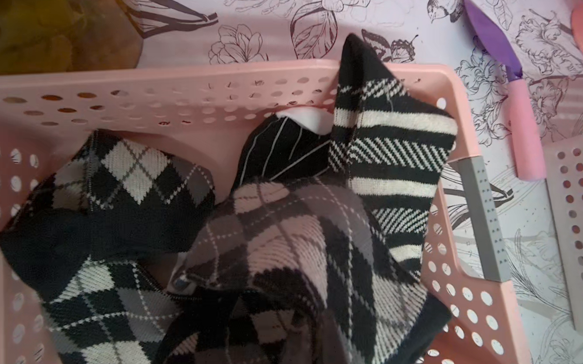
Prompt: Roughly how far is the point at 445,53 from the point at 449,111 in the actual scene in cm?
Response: ~14.4 cm.

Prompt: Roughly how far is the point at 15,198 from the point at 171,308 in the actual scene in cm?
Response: ~10.2 cm.

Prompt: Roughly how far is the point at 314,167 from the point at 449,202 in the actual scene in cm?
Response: ~15.4 cm.

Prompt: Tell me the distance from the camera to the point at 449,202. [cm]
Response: ~28.1 cm.

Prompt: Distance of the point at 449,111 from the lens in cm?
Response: ~20.3 cm.

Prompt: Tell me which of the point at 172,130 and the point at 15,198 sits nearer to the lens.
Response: The point at 15,198.

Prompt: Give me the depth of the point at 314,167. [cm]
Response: ~22.2 cm.

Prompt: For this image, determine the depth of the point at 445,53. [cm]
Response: ~30.4 cm.

